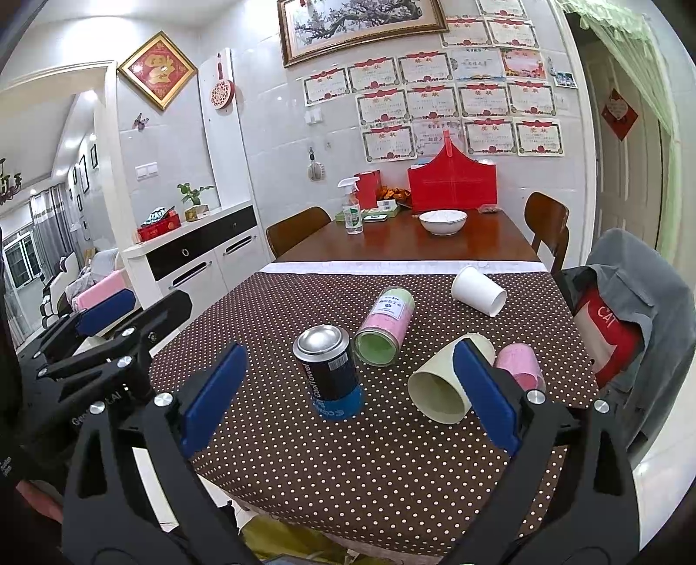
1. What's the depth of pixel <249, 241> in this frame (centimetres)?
171.6
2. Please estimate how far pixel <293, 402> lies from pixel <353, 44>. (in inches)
63.3
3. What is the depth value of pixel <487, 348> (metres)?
0.286
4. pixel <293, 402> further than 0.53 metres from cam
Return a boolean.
False
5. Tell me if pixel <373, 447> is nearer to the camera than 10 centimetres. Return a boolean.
False
